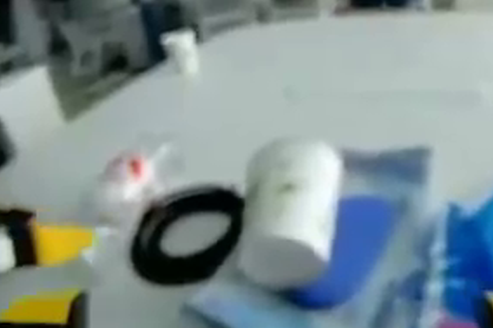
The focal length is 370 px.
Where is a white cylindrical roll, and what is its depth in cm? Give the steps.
Location: (295, 176)
Opposite edges: (282, 288), (298, 141)
Apparent size = sqrt((298 - 282)^2 + (288 - 141)^2) = 148 px
Actual size ≈ 9.7 cm
Distance = focal length * actual size / apparent size = 370 * 9.7 / 148 = 24.2 cm
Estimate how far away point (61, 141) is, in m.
0.59
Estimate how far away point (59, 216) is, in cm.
37.2
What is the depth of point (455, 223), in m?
0.24
